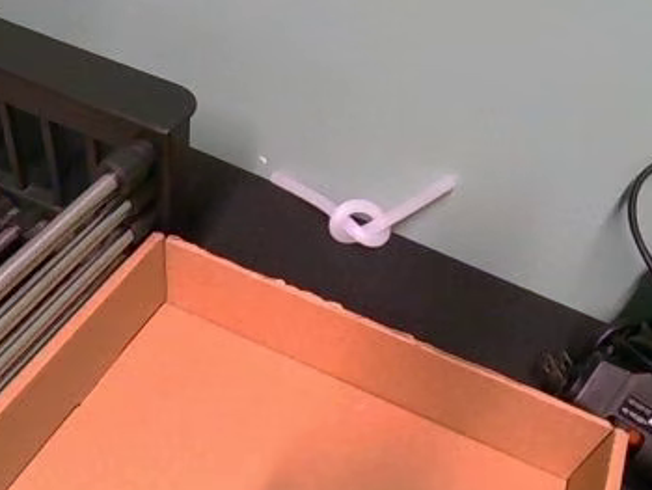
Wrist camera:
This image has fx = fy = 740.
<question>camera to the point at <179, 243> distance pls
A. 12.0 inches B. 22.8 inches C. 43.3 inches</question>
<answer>A. 12.0 inches</answer>
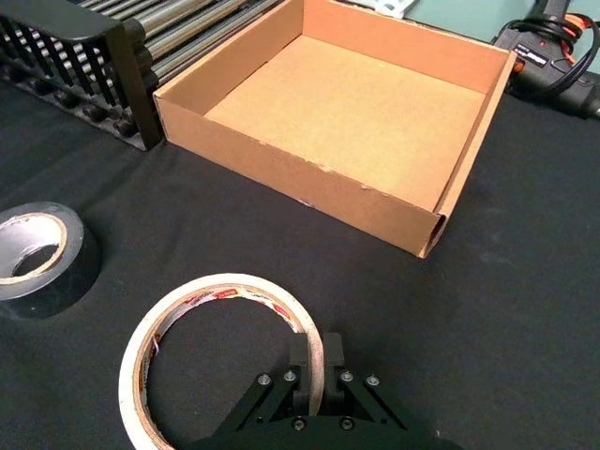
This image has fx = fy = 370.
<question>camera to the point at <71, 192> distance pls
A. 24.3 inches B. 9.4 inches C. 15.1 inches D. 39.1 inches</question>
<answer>B. 9.4 inches</answer>
